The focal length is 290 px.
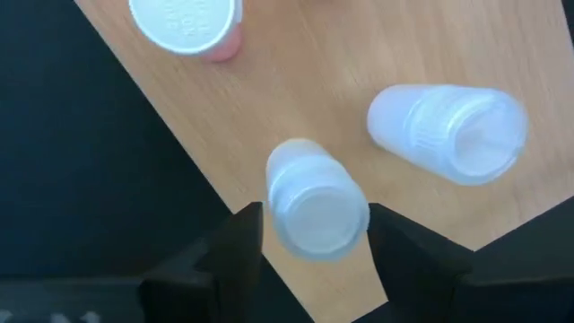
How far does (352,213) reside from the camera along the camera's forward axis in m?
0.09

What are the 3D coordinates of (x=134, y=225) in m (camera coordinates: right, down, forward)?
(-0.102, 0.041, 0.190)

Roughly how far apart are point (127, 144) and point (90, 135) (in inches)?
0.86

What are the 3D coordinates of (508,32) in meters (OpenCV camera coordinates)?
(0.128, -0.077, 0.169)

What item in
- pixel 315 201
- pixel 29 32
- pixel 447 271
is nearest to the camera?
pixel 447 271

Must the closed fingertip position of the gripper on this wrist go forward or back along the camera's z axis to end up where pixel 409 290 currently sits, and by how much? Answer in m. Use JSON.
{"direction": "back", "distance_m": 0.034}

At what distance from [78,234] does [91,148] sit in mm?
59

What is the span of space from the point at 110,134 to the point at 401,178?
18.4 centimetres

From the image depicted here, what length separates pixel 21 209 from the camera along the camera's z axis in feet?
0.58

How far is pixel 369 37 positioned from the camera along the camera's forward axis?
164 mm

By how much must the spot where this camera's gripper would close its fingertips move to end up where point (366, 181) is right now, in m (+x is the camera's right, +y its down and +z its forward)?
(0.039, -0.008, 0.078)

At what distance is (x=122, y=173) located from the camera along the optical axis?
0.18m

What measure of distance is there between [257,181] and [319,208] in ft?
0.30

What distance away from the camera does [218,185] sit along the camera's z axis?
0.17m

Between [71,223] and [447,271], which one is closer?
[447,271]

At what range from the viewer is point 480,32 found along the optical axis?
0.549ft

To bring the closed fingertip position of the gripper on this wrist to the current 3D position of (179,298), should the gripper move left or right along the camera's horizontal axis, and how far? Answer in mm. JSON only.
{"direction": "left", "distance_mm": 26}

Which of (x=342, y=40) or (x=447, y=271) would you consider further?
(x=342, y=40)

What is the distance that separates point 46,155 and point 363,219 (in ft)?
0.62

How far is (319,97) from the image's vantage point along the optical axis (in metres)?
0.17

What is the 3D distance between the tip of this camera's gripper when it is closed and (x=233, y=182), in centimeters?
8.0

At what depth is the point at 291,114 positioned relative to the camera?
17.2cm

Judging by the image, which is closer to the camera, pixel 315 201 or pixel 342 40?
pixel 315 201

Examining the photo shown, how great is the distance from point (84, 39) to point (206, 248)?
155mm

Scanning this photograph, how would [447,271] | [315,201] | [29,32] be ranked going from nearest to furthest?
[447,271] → [315,201] → [29,32]

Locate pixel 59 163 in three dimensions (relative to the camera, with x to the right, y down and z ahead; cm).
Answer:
(-13.9, 0.0, 17.4)

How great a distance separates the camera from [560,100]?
0.600 ft
